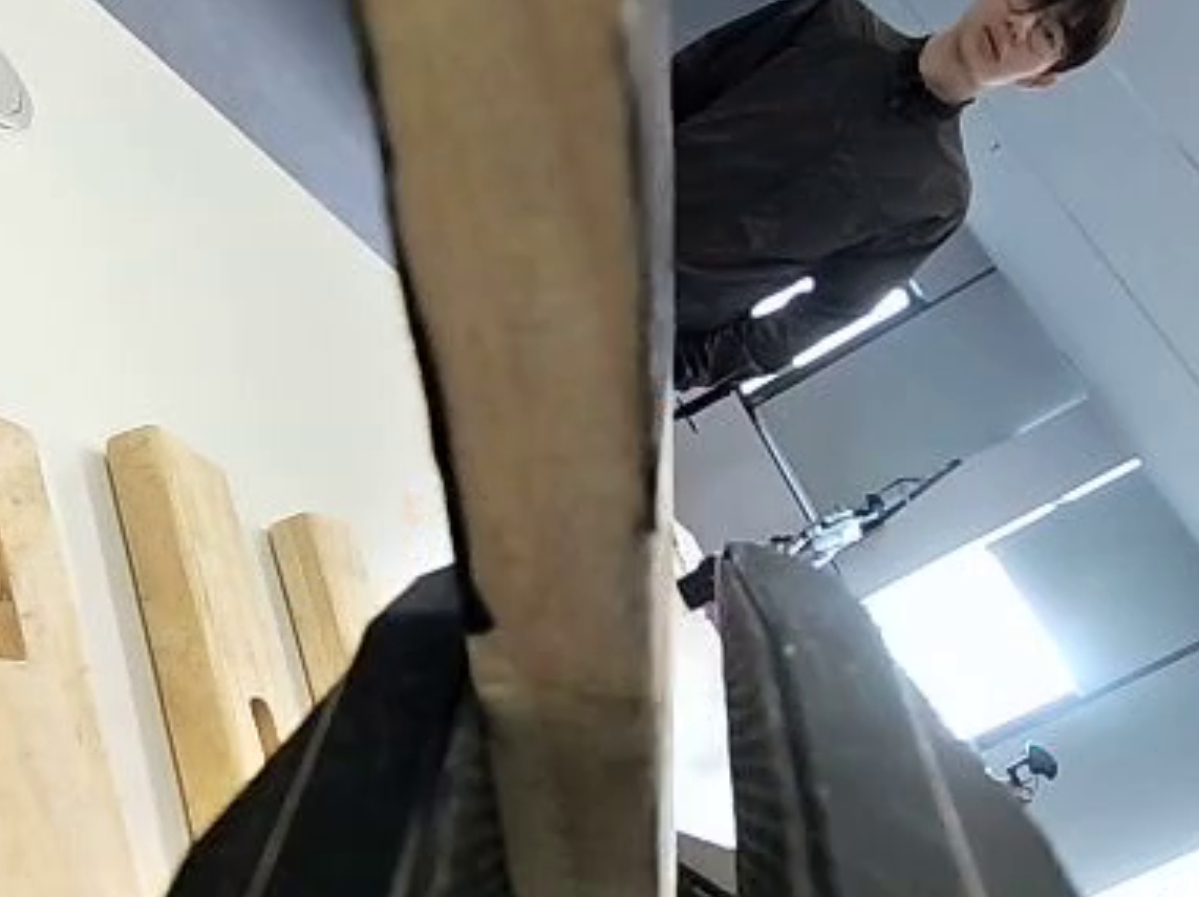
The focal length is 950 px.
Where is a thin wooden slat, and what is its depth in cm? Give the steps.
Location: (218, 656)
Endpoints: (148, 636), (265, 610)
Apparent span = √((265 − 148)² + (636 − 610)²) = 120 px
Real span ≈ 3.5 cm
Depth = focal length × real span / apparent span = 950 × 3.5 / 120 = 27.7 cm
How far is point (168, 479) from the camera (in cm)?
29.8
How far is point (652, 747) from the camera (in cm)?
7.2
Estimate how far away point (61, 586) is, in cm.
22.8
